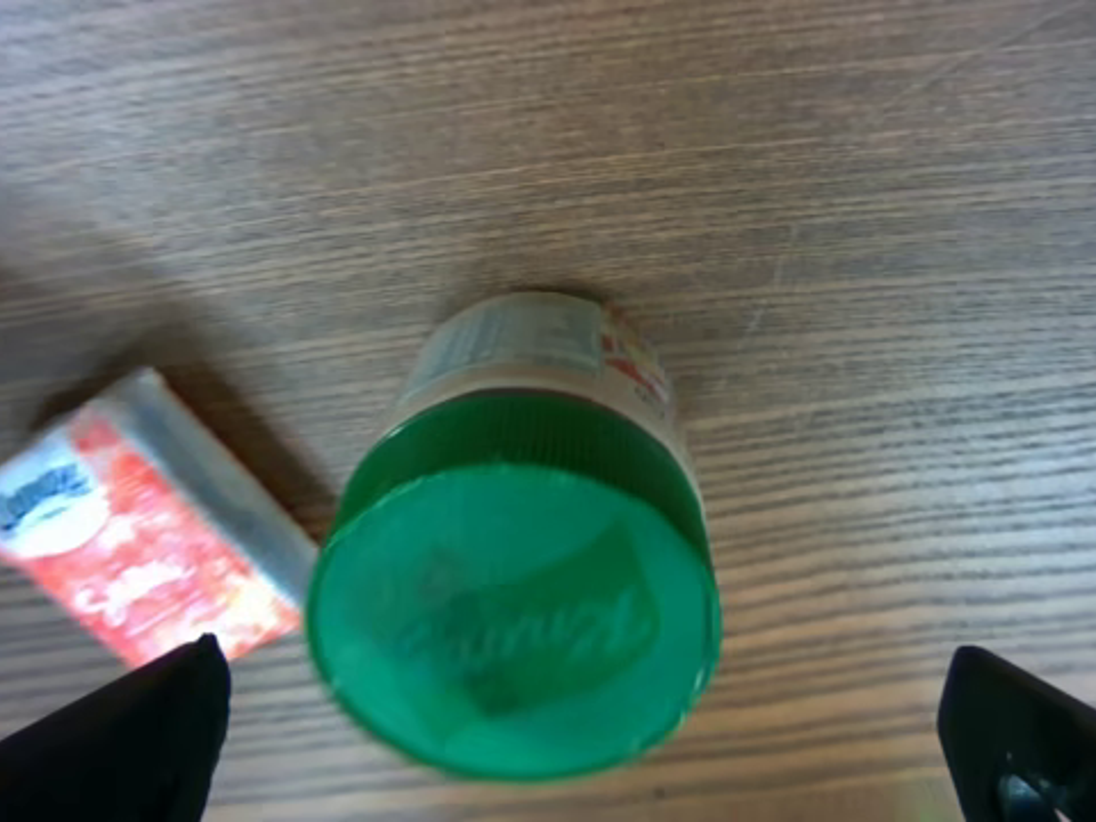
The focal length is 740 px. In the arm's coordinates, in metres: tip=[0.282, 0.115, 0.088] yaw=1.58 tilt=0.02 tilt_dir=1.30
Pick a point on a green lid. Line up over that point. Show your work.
Green lid: at (512, 603)
Where the gripper would land: (581, 589)
Error right in the image ≈ -0.010 m
Error up in the image ≈ -0.003 m
Image right, in the arm's axes = (cos(yaw), sin(yaw)) = (cos(1.58), sin(1.58)) = (-0.009, 1.000)
Image up, in the arm's axes = (-sin(yaw), cos(yaw)) = (-1.000, -0.009)
Move = error right × image right + error up × image up = -0.010 × (-0.009, 1.000) + (-0.003) × (-1.000, -0.009) = (0.003, -0.010) m
Target = tip + move = (0.282, 0.115) + (0.003, -0.010) = (0.285, 0.105) m
Length of the move = √(0.003² + (-0.010)²) = 0.010 m
Already lined up (within 0.02 m)? 0.010 < 0.02, so yes
